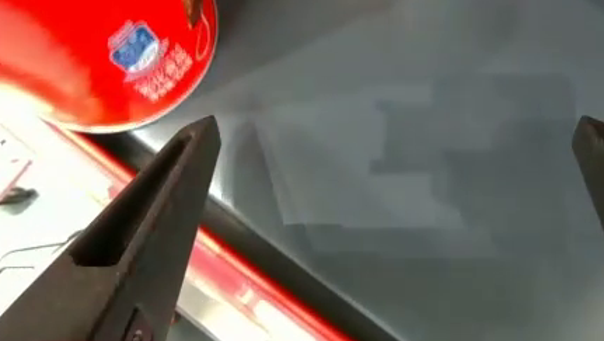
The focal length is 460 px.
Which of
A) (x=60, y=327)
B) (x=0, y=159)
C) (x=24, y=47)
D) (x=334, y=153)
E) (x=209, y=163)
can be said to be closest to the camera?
(x=60, y=327)

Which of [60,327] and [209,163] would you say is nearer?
[60,327]

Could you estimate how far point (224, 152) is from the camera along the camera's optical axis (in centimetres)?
15.1

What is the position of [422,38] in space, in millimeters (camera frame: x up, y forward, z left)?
(46, 156, -42)

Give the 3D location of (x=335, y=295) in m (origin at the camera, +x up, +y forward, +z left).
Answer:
(-0.039, 0.145, -0.011)

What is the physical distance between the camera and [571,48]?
155 mm

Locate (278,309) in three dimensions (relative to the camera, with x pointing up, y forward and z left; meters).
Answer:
(-0.042, 0.145, 0.006)

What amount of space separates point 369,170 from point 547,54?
3.08 inches

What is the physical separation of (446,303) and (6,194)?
3.554ft

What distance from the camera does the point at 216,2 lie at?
0.16 meters

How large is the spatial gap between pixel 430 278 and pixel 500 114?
0.06 m

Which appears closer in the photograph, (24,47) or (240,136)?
(24,47)

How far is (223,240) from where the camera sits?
0.15m

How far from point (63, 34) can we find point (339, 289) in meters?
0.10

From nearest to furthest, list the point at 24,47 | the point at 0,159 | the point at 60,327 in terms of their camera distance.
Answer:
the point at 60,327 < the point at 24,47 < the point at 0,159

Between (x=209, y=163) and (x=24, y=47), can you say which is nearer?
(x=24, y=47)

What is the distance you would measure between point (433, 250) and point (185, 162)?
0.08 m

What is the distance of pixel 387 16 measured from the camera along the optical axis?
6.18 inches

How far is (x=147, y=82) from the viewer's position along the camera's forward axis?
0.13m

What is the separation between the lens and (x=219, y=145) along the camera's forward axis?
13.0 centimetres

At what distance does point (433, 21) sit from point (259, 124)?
0.07 metres

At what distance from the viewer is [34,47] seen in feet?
0.32

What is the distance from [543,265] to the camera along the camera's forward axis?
5.71 inches
